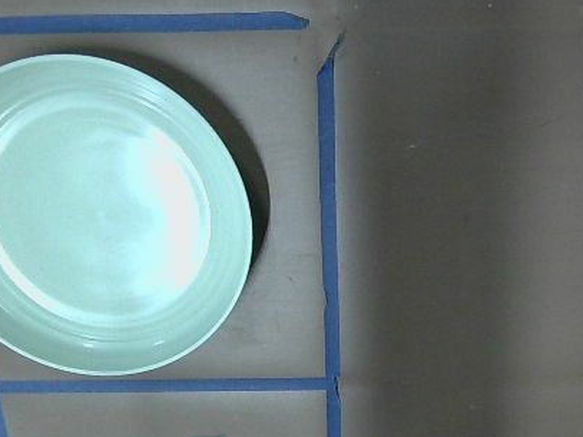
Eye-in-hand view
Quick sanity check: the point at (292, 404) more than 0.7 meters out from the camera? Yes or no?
no
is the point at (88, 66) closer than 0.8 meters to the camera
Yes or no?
yes
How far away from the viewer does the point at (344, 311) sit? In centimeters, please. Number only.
44.4
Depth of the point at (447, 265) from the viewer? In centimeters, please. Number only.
42.6
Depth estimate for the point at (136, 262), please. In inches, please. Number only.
17.4
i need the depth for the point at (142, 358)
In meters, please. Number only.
0.447
